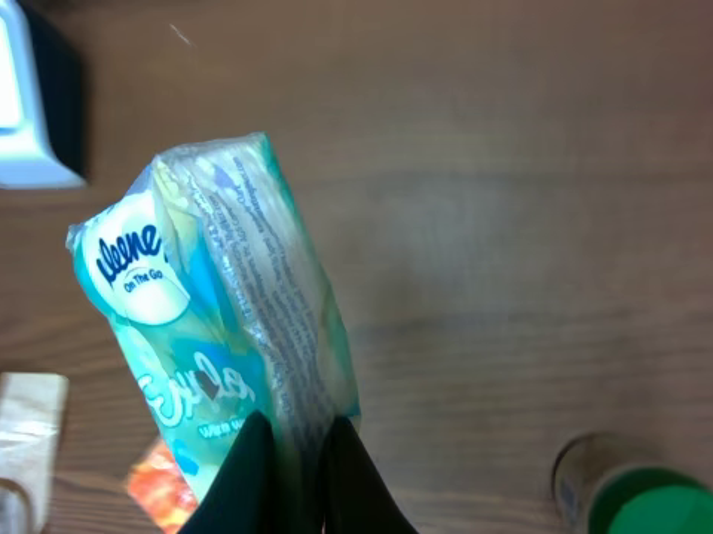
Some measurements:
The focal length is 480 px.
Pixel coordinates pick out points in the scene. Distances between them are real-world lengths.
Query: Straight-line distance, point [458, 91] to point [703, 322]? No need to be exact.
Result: 21 cm or so.
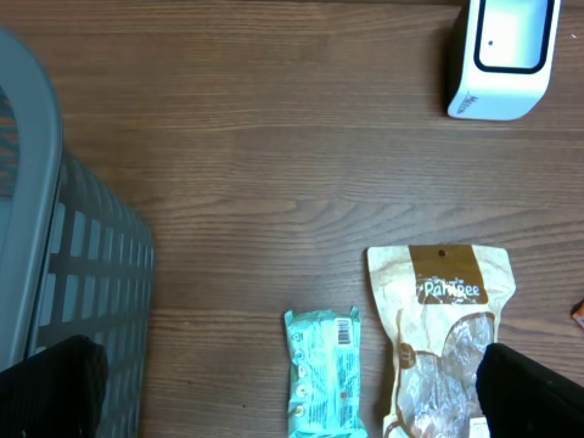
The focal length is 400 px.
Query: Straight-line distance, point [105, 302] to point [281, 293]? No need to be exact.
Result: 19 cm or so.
